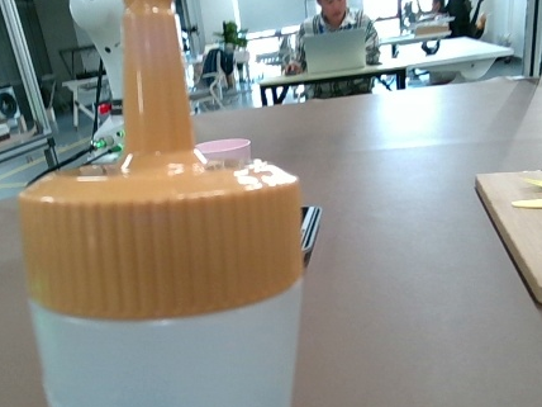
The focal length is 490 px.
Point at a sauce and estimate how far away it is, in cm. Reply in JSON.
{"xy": [165, 346], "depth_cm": 7.7}
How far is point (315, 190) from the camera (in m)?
0.770
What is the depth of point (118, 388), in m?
0.080
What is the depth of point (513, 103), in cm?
118.5
